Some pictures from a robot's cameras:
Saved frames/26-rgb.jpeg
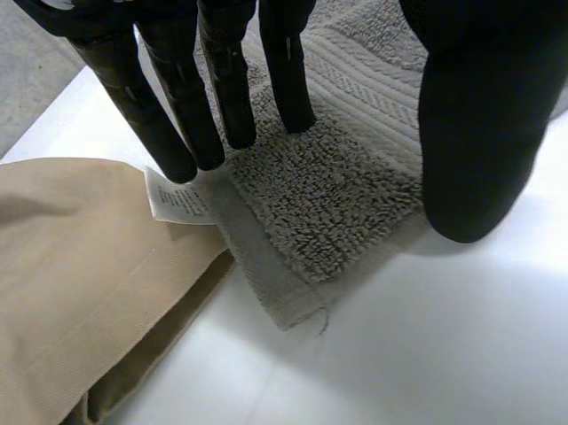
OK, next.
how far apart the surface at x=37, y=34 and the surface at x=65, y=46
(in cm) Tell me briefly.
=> Just about 3.3 centimeters.
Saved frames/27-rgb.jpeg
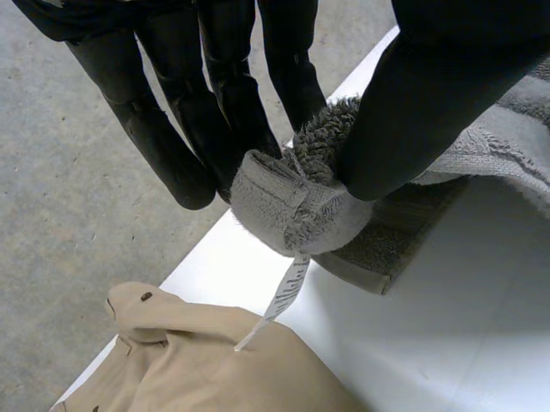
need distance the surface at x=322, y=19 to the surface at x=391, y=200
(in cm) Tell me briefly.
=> They're about 55.0 centimeters apart.
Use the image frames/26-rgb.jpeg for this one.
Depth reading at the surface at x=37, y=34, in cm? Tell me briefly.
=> Roughly 45.1 centimeters.
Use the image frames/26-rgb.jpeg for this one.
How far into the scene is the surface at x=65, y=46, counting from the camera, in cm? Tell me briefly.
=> About 47.9 centimeters from the camera.
